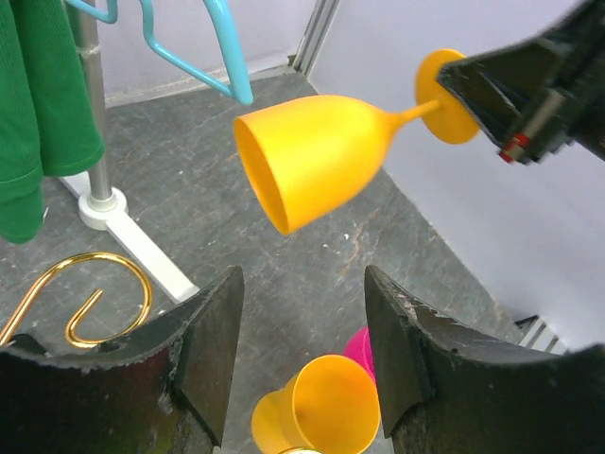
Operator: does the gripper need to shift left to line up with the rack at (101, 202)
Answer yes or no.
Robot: yes
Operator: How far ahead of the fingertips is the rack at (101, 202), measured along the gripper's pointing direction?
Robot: The approach depth from the fingertips to the rack at (101, 202) is about 9.6 in.
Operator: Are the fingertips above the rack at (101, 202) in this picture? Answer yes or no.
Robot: No.
